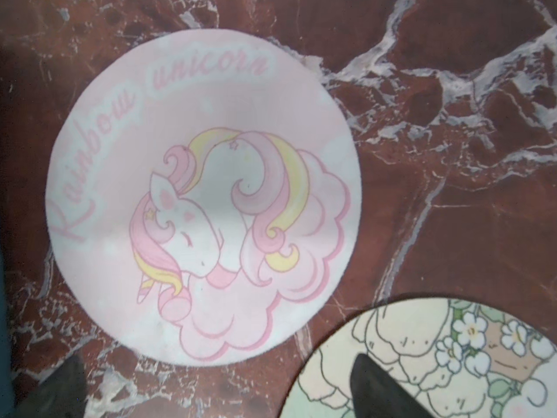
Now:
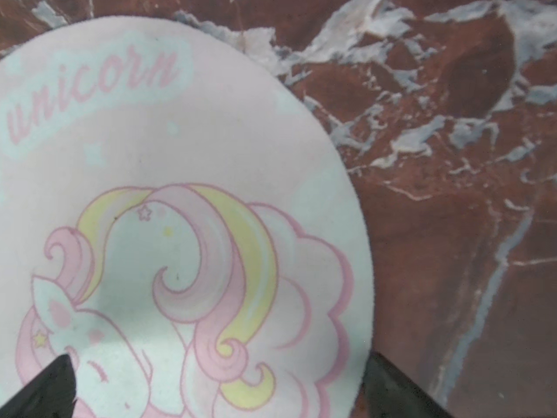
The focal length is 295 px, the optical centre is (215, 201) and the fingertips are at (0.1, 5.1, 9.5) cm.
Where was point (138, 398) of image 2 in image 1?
[211, 259]
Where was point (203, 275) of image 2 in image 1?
[264, 187]
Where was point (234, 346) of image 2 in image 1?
[277, 232]
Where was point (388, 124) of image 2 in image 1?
[377, 121]
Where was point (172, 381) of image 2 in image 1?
[235, 249]
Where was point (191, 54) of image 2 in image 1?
[275, 61]
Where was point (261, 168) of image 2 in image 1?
[307, 131]
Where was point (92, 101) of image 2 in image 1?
[212, 74]
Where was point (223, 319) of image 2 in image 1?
[272, 215]
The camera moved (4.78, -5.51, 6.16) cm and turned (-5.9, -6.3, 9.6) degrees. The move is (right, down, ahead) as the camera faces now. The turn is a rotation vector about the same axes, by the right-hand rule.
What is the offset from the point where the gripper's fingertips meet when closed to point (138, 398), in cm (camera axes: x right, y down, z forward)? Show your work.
Same point in image 1: (211, 259)
Lens distortion: small
Corrected for the turn = (211, 259) rotated by (5.9, 6.3, -9.6) degrees = (250, 225)
Shift in y = 225 - 398 = -173 px
Pixels from centre = 225 - 201 = 24 px
Depth = (focal length * move down - pixels from centre * move ahead) / shift = (295 * (-5.51) - 24 * 6.16) / (-173) = (-1625.45 - 147.84) / (-173) = -1773.29 / (-173) = 10.3 cm
Right of the camera: about -2.7 cm
Down from the camera: about 6.4 cm
From the fingertips = (right, down, depth) - fingertips = (-2.7, 6.4, 10.3) - (0.1, 5.1, 9.5) = (-2.8, 1.3, 0.8) cm
Would closing now pinch that exact spot? maybe
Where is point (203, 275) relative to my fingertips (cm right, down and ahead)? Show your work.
Same point in image 1: (264, 187)
Lens distortion: small
Corrected for the turn = (264, 187) rotated by (5.9, 6.3, -9.6) degrees = (293, 145)
Shift in y = 145 - 275 = -130 px
Pixels from centre = 145 - 201 = -56 px
Depth = (focal length * move down - pixels from centre * move ahead) / shift = (295 * (-5.51) - (-56) * 6.16) / (-130) = (-1625.45 - (-344.96)) / (-130) = -1280.49 / (-130) = 9.8 cm
Right of the camera: about -0.4 cm
Down from the camera: about 2.3 cm
From the fingertips = (right, down, depth) - fingertips = (-0.4, 2.3, 9.8) - (0.1, 5.1, 9.5) = (-0.5, -2.8, 0.3) cm
Would closing now pinch that exact spot? no
